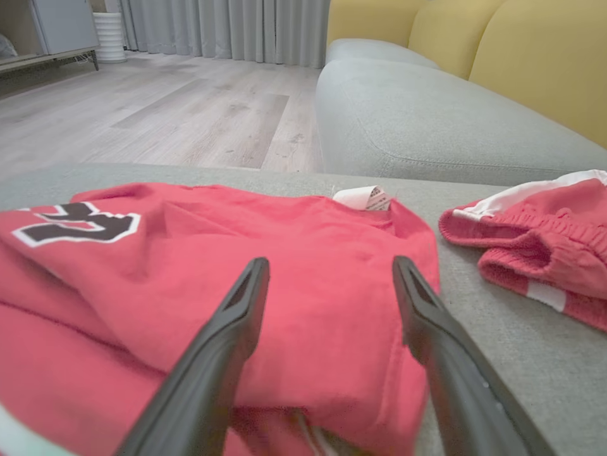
<question>Give the pixel coordinates of a white ribbed bin. Answer "unknown" if you can't see it.</question>
<answer>(110,35)</answer>
